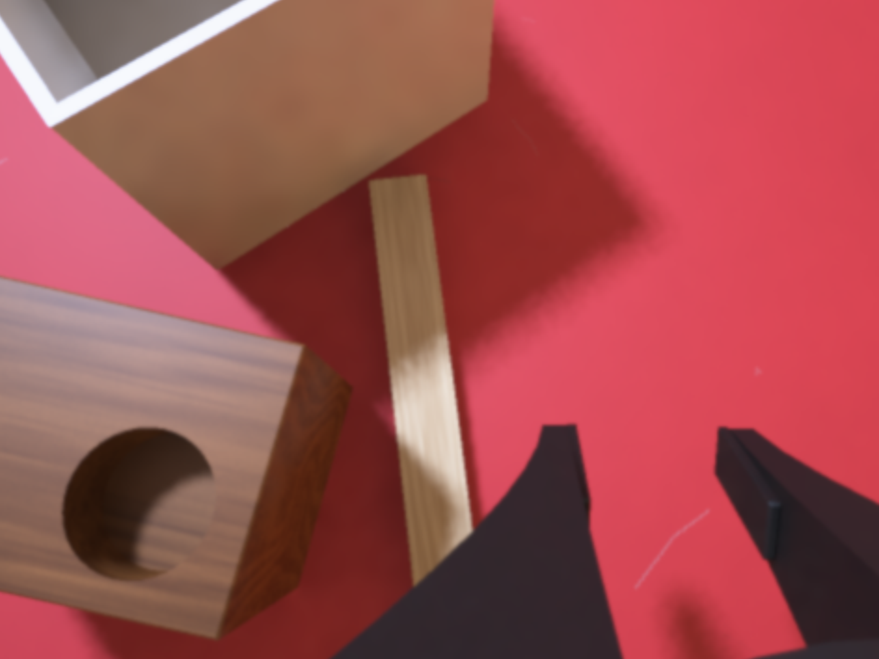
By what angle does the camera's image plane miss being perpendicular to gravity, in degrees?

about 12°

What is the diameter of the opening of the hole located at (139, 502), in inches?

about 1.1 inches

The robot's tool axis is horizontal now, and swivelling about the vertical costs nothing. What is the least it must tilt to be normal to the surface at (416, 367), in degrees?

about 90°

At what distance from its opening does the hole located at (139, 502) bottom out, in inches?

about 0.6 inches

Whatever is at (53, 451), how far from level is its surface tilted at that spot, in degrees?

about 0°

